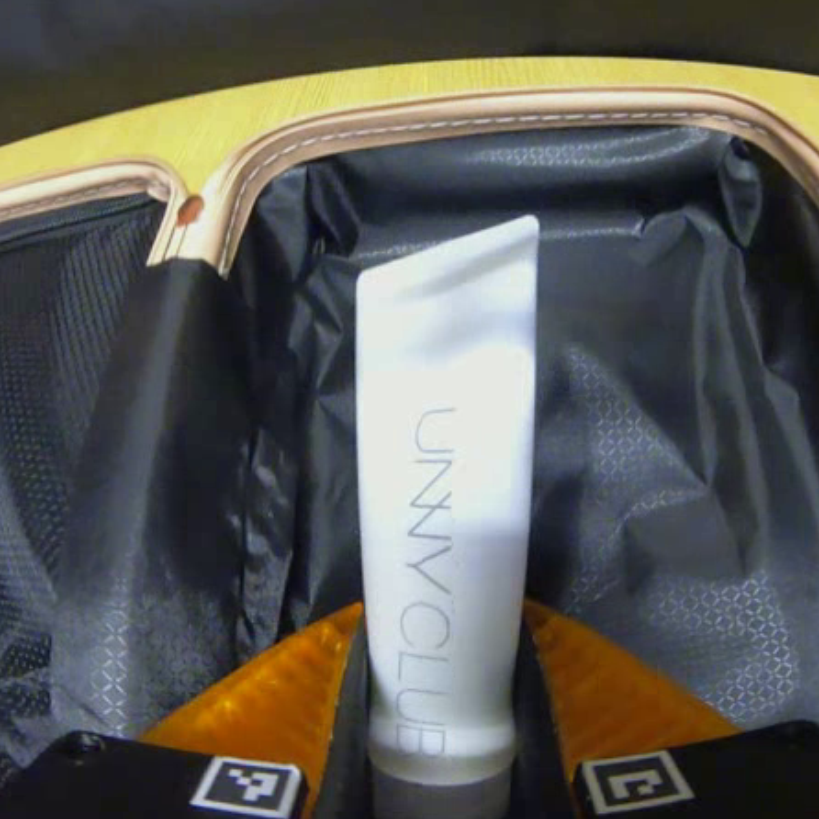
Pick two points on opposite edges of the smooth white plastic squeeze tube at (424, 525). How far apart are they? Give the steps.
Actual size: about 3.1 cm
Edges: (361, 524), (530, 527)
Apparent size = sqrt((530 - 361)^2 + (527 - 524)^2) = 169 px
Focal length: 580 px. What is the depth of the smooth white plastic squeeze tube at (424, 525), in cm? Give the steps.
Distance = focal length * actual size / apparent size = 580 * 3.1 / 169 = 10.6 cm
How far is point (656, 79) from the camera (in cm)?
32.5
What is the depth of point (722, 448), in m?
0.184
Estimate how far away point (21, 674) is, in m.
0.112
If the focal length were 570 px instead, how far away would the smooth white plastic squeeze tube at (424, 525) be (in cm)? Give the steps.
Distance = focal length * actual size / apparent size = 570 * 3.1 / 169 = 10.5 cm
